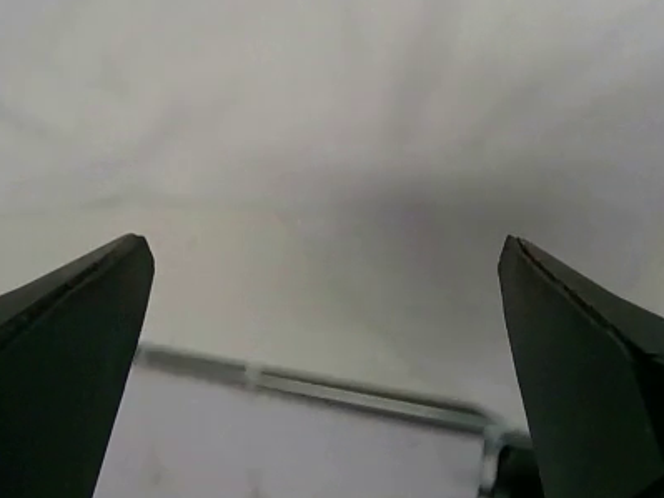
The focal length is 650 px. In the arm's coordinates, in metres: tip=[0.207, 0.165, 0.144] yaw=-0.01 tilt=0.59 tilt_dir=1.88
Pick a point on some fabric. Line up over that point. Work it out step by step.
Fabric: pixel (456, 0)
Going straight down, the gripper lands at: (403, 121)
Gap right in the picture ~ 0.020 m
Gap up in the picture ~ 0.049 m
Picture right, in the arm's axes = (cos(yaw), sin(yaw)) = (cos(-0.01), sin(-0.01)) = (1.000, -0.010)
Picture up, in the arm's axes = (-sin(yaw), cos(yaw)) = (0.010, 1.000)
Move = gap right * picture right + gap up * picture up = 0.020 * (1.000, -0.010) + 0.049 * (0.010, 1.000) = (0.020, 0.049) m
Target = tip + move = (0.207, 0.165) + (0.020, 0.049) = (0.227, 0.214) m
Distance to move = sqrt(0.020**2 + 0.049**2) = 0.053 m
Lined up already (within 0.02 m)? 0.053 >= 0.02, so no
